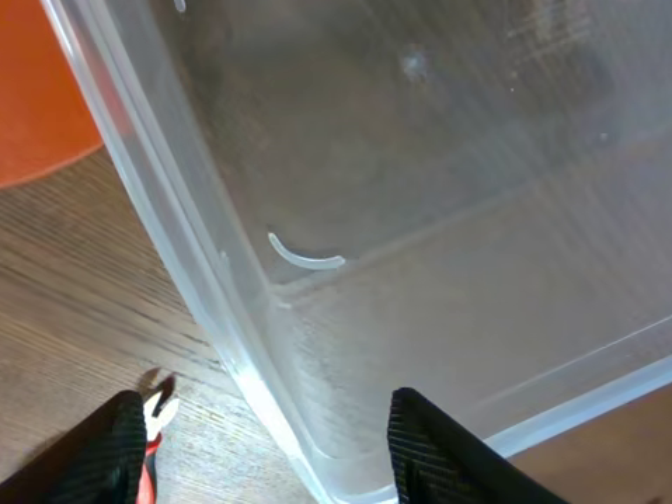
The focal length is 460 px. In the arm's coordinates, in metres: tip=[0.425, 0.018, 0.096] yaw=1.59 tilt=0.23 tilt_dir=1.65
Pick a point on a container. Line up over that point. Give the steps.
Container: pixel (417, 167)
Spot straight below the gripper: (209, 225)
Gap right in the image ~ 0.091 m
Gap up in the image ~ 0.020 m
Image right, in the arm's axes = (cos(yaw), sin(yaw)) = (cos(1.59), sin(1.59)) = (-0.019, 1.000)
Image up, in the arm's axes = (-sin(yaw), cos(yaw)) = (-1.000, -0.019)
Move = gap right * image right + gap up * image up = 0.091 * (-0.019, 1.000) + 0.020 * (-1.000, -0.019) = (-0.022, 0.091) m
Target = tip + move = (0.425, 0.018) + (-0.022, 0.091) = (0.403, 0.109) m
Length of the move = sqrt((-0.022)**2 + 0.091**2) = 0.094 m
Lined up before the move (within 0.02 m)? 0.094 >= 0.02, so no
